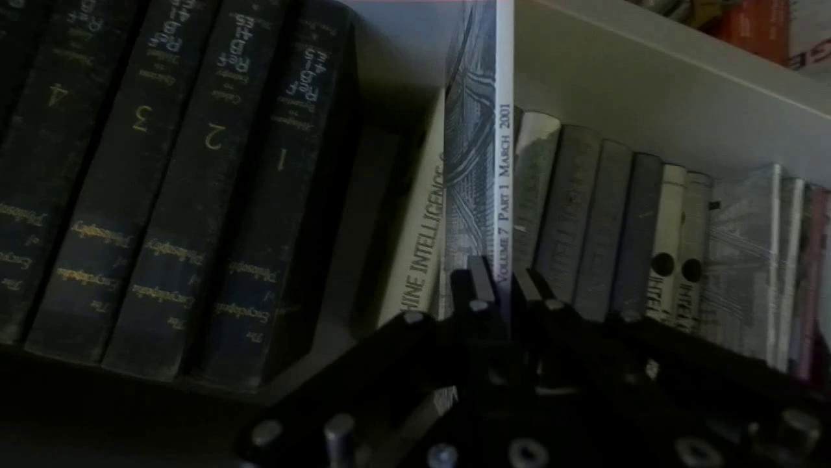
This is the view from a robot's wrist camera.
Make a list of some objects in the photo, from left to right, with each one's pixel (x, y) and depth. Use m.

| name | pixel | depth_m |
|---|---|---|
| dark gray book | [64, 103] | 0.288 |
| dark gray book | [75, 317] | 0.267 |
| dark gray book | [264, 309] | 0.295 |
| white book | [411, 279] | 0.385 |
| white book | [536, 144] | 0.407 |
| dark gray book | [565, 216] | 0.405 |
| dark gray book | [593, 294] | 0.407 |
| dark gray book | [632, 270] | 0.420 |
| white book | [660, 290] | 0.422 |
| white book | [689, 273] | 0.428 |
| white book | [739, 309] | 0.400 |
| white book | [792, 189] | 0.399 |
| white book | [809, 45] | 0.510 |
| pink book | [813, 257] | 0.391 |
| white book | [823, 318] | 0.381 |

